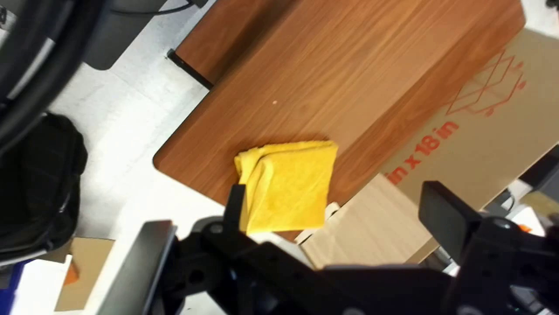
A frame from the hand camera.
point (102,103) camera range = 1.089 metres.
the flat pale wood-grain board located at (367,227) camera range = 0.636 metres.
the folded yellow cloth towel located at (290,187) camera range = 0.547 metres.
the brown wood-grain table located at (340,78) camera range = 0.498 metres.
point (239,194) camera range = 0.141 metres.
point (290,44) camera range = 0.440 metres.
